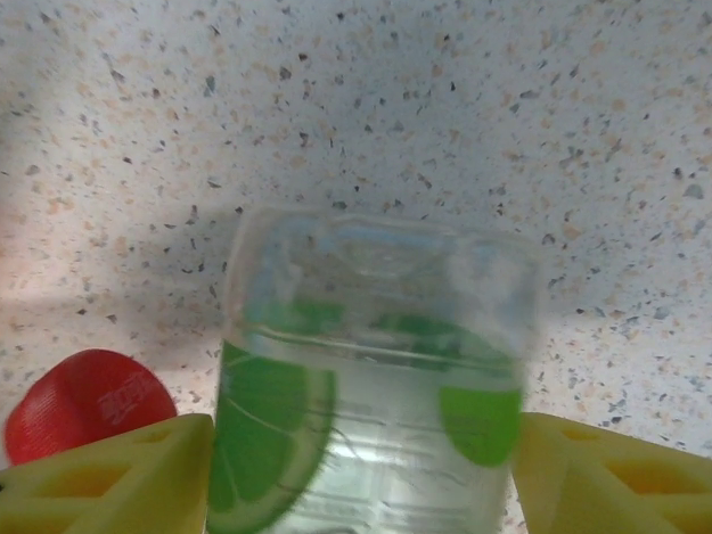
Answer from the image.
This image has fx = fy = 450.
what is the distance from camera to the spot at 687,287 minus the distance to the spot at 103,353
A rough figure will do. Answer: 4 cm.
From where this photo was taken, how far away is the spot at 649,120? A rough figure will do. Answer: 12 cm.
Who is nearer to the camera, the spot at 70,395 or the spot at 89,238? Answer: The spot at 70,395.
Work out how far the spot at 546,210 is from the camera's viewpoint. A rough figure will do. Answer: 12 cm.
How far apart, point to point, are the spot at 546,210 and the spot at 70,395? A rough figure will do. Answer: 12 cm.
How far is the spot at 340,59 from me, looking through this camera? A rough figure will do. Answer: 12 cm.
